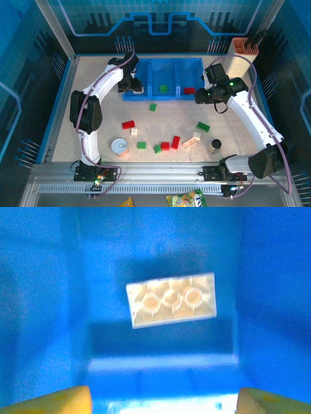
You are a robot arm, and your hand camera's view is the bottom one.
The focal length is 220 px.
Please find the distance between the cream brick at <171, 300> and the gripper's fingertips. 8.4 cm
